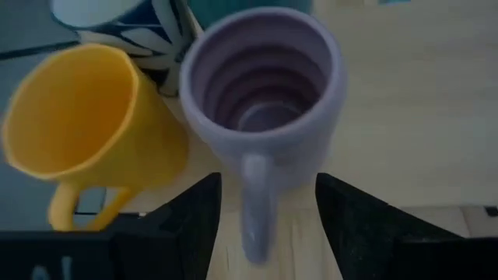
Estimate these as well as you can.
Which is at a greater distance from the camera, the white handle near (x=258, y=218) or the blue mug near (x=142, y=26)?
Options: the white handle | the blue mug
the blue mug

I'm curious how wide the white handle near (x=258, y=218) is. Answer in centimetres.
1.5cm

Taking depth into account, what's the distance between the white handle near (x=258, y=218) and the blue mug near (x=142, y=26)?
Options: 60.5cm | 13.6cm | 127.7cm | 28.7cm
13.6cm

